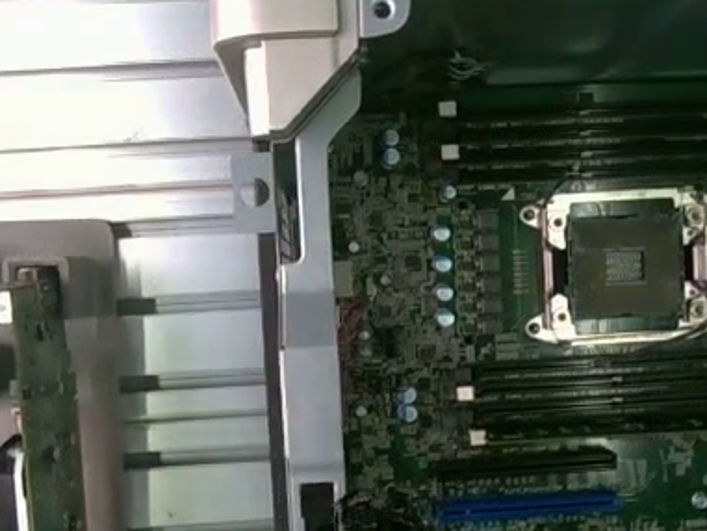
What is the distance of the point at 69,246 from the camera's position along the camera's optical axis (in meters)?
0.37

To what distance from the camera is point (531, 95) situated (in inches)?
14.25

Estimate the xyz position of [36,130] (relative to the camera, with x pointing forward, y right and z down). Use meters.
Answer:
(0.371, -0.161, -0.068)

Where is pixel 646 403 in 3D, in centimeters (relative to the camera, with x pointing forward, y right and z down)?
(36.1, 14.6, 6.9)

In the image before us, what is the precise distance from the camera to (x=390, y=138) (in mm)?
353

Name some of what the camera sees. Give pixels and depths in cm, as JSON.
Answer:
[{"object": "motherboard", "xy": [622, 413], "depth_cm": 36.1}, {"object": "gpu", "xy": [49, 450], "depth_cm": 30.6}]

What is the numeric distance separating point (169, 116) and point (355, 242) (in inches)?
4.53

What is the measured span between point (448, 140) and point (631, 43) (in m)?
0.09

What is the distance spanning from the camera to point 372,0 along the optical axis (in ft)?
0.70

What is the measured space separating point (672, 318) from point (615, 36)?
0.480 feet

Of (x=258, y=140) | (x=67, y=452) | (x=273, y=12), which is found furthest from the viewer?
(x=67, y=452)

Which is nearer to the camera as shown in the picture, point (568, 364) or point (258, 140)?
point (258, 140)

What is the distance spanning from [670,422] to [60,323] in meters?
0.30

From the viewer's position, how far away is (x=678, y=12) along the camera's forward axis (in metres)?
0.26

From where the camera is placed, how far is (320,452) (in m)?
0.21

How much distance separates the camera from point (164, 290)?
1.224 ft

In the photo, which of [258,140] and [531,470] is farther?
[531,470]

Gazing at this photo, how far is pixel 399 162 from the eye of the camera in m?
0.36
